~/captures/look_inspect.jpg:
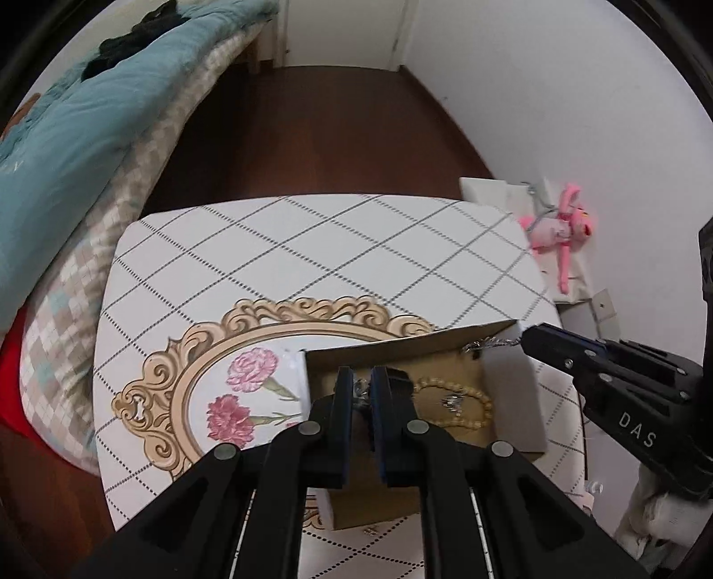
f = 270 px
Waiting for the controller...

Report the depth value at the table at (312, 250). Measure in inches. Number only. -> 10.6
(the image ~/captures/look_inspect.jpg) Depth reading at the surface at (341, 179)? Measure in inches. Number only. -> 36.0
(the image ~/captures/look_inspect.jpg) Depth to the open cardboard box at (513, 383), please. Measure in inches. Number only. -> 7.9
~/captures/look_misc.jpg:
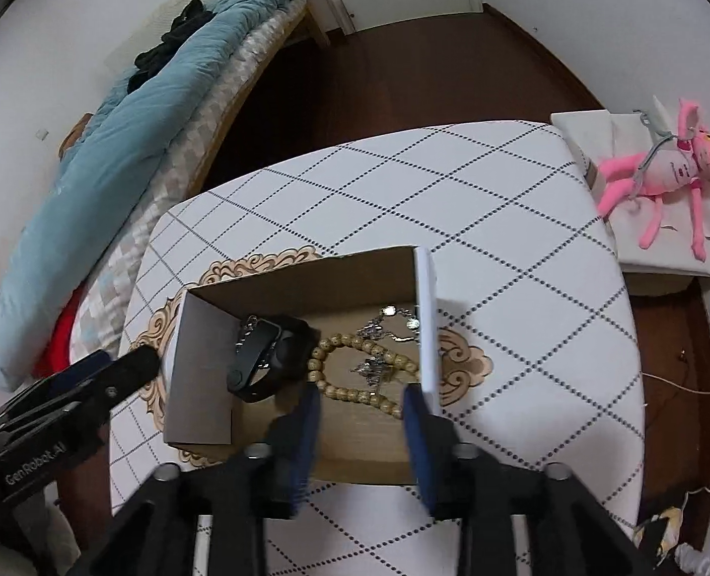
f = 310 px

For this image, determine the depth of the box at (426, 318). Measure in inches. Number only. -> 5.5
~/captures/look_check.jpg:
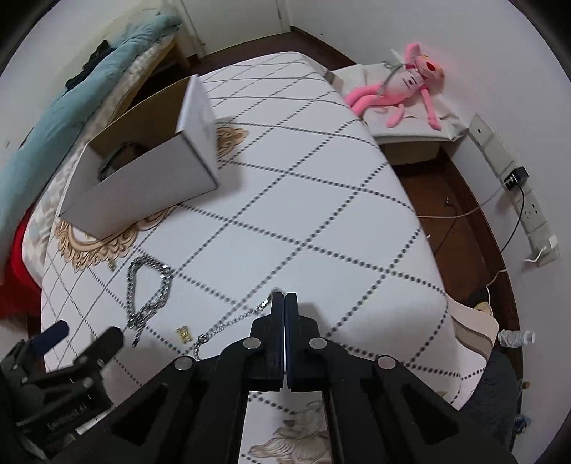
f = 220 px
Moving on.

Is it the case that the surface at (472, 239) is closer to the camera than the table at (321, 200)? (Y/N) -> N
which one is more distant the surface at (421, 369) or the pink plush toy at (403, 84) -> pink plush toy at (403, 84)
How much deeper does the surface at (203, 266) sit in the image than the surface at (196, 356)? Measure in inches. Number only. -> 1.0
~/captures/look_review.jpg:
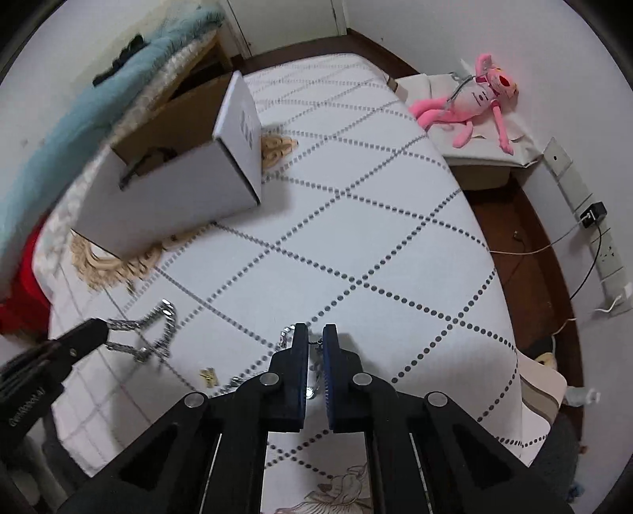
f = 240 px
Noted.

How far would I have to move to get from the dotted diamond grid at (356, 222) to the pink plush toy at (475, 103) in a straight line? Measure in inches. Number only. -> 24.7
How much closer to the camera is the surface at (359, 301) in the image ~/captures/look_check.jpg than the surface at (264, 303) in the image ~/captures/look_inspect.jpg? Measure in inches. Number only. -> 4.2
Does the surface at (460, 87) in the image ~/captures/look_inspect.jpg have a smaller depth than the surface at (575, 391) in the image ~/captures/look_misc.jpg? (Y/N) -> N
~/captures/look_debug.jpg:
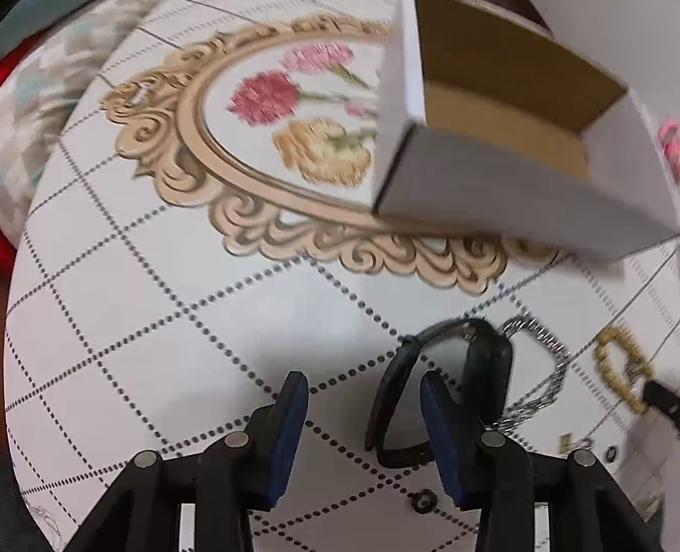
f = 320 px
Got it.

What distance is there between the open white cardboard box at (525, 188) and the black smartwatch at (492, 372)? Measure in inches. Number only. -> 2.9
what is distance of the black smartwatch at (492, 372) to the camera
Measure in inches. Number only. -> 4.3
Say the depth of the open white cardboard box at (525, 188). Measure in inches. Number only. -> 4.2
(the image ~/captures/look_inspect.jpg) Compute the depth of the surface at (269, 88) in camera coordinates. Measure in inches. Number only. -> 45.7
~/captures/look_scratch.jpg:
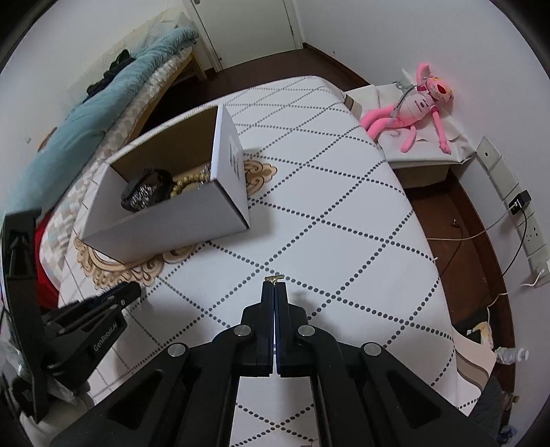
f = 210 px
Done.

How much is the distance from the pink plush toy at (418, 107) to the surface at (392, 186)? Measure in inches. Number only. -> 21.6
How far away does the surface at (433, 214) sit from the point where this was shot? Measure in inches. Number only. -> 21.9
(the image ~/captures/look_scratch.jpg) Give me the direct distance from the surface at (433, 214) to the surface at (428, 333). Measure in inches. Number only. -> 24.7
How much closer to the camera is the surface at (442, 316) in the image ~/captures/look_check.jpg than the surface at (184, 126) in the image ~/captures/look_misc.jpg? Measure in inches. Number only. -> 16.4
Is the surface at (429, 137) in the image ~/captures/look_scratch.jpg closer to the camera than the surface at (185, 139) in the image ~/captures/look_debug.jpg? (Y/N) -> N
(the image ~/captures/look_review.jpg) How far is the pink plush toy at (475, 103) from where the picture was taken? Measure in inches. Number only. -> 16.7
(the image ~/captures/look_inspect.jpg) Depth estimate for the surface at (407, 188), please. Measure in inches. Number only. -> 37.5
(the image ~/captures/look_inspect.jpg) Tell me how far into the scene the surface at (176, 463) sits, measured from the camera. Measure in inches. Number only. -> 6.6
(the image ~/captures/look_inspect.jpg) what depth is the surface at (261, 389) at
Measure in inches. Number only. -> 8.3
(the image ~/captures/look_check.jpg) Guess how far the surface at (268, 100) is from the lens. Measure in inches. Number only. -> 8.9
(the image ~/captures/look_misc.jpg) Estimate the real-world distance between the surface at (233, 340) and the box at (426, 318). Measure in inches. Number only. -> 7.1
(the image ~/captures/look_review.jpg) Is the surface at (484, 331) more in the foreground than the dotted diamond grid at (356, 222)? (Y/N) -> Y
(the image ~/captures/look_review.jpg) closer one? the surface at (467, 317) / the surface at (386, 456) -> surface at (386, 456)
